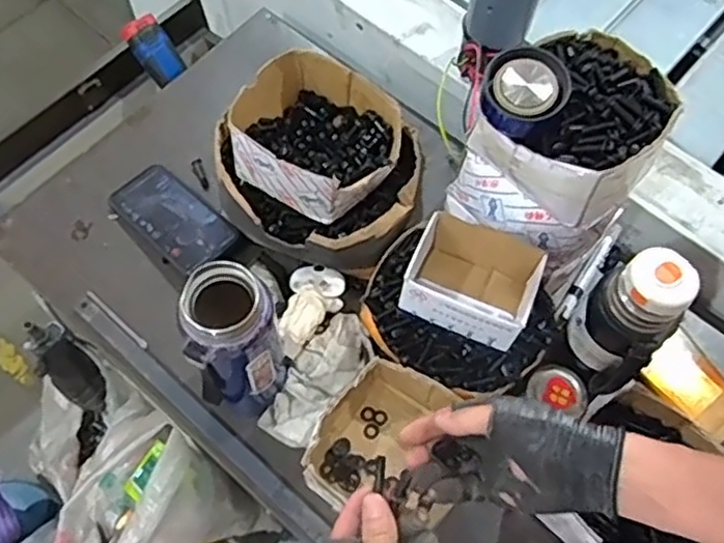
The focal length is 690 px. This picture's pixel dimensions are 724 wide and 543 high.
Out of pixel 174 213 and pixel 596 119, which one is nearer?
pixel 596 119

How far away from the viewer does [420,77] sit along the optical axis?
87.9cm

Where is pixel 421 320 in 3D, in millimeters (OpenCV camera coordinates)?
(58, 48, 670)

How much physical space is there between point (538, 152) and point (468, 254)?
15.2cm

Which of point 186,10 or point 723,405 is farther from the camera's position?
point 186,10

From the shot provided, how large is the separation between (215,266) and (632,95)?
38.5 cm

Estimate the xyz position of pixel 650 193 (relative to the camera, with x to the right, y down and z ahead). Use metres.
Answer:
(0.328, -0.089, 0.780)

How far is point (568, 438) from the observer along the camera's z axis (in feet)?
1.58

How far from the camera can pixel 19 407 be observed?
4.691 feet

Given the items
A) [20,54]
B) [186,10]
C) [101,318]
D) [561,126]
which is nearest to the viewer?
[561,126]

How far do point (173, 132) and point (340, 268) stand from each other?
0.29 m

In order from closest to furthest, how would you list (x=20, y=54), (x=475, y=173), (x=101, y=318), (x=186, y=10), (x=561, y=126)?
(x=561, y=126)
(x=475, y=173)
(x=101, y=318)
(x=186, y=10)
(x=20, y=54)

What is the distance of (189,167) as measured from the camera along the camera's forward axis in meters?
0.85

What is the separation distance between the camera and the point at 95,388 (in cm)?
86.1

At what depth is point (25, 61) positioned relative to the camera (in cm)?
175.4

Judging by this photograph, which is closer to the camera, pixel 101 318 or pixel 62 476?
pixel 101 318

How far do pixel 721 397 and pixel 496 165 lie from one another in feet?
1.18

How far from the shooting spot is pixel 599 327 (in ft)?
2.04

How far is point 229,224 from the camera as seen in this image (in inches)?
31.31

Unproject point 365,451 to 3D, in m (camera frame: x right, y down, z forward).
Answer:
(0.004, 0.184, 0.703)

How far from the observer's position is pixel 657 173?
794 millimetres

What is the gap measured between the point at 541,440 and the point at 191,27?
2.828 feet

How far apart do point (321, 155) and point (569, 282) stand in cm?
31.5
